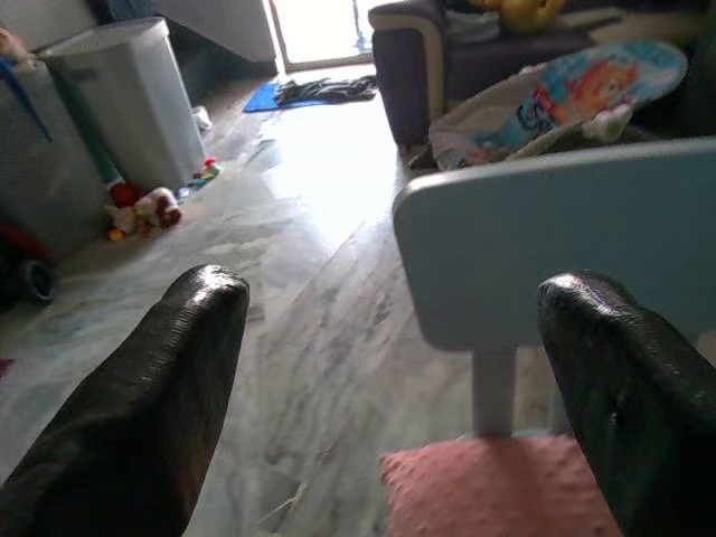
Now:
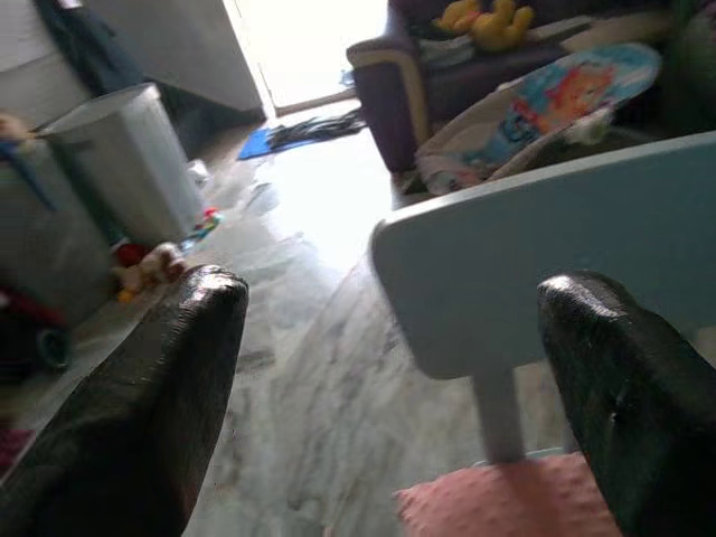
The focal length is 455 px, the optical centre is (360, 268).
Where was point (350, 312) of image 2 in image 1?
[344, 280]
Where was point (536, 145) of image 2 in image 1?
[551, 135]
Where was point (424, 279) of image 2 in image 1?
[446, 248]
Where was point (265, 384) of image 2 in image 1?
[252, 339]
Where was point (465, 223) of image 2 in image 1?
[497, 197]
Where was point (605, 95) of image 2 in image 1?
[628, 93]
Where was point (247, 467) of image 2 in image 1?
[228, 416]
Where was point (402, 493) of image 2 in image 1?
[387, 457]
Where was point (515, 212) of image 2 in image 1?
[548, 191]
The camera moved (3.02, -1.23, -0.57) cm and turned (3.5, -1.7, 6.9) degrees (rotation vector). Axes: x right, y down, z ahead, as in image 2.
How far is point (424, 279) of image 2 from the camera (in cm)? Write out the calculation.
Match in image 1: (446, 248)
Lens distortion: small
With the camera's turn undone = (446, 248) rotated by (-3.5, 1.7, -6.9) degrees = (459, 265)
Disparity in x = 459 - 424 = 35 px
Pixels from centre = 459 - 360 = 99 px
Depth = (focal length × move right - pixels from centre × move ahead) / disparity = (455 × 3.02 - 99 × (-0.57)) / 35 = (1374.1 - (-56.43)) / 35 = 1430.53 / 35 = 40.9 cm
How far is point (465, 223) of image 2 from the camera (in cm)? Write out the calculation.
Match in image 1: (497, 197)
Lens distortion: small
With the camera's turn undone = (497, 197) rotated by (-3.5, 1.7, -6.9) degrees = (503, 208)
Disparity in x = 503 - 465 = 38 px
Pixels from centre = 503 - 360 = 143 px
Depth = (focal length × move right - pixels from centre × move ahead) / disparity = (455 × 3.02 - 143 × (-0.57)) / 38 = (1374.1 - (-81.51)) / 38 = 1455.61 / 38 = 38.3 cm
